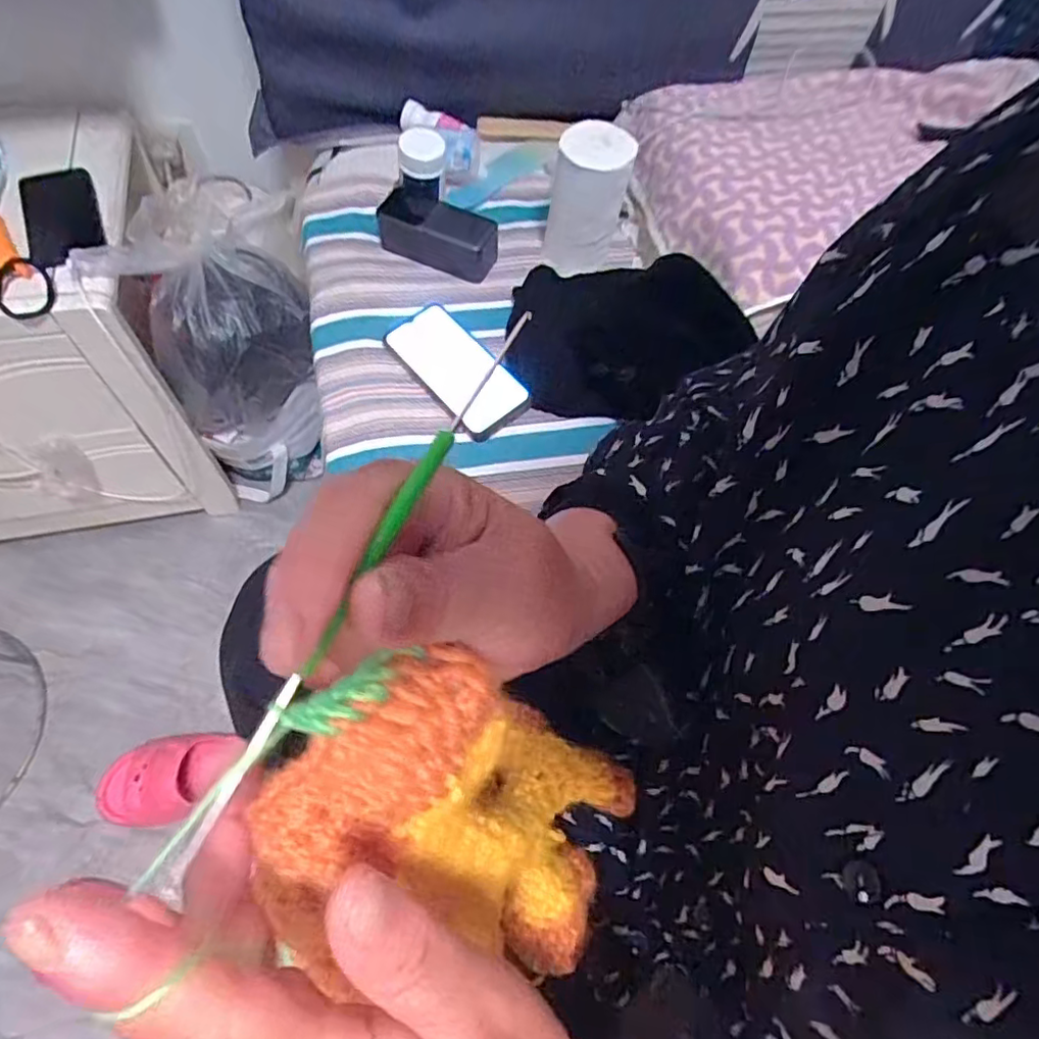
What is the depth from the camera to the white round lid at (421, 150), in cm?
72.4
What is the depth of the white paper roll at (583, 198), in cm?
70.9
